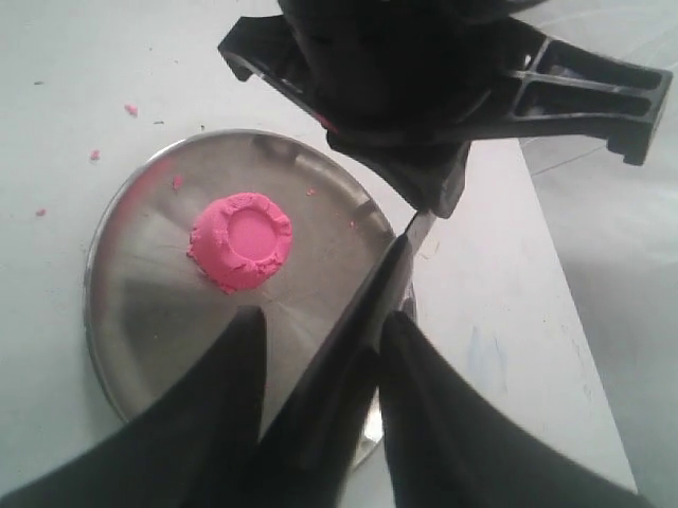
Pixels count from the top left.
Question: Quick one: depth of the steel plate at (x=138, y=307) (cm)? Round it. Write numbers in words.
Answer: Thirty-four centimetres.

Question: Find the depth of point (x=629, y=71). Use cm. Round it. Write numbers in words.
Answer: Eighteen centimetres.

Question: In this picture, how far from the camera is point (x=24, y=265) (cm)? Round it. Write numbers in words.
Answer: Thirty-two centimetres.

Question: Estimate the camera's range to point (x=461, y=123). Use cm. Round it. Write numbers in words.
Answer: Nineteen centimetres.

Question: At what distance from the camera does point (x=148, y=286) appear (cm)? Round it. Write numbers in words.
Answer: Thirty-five centimetres.

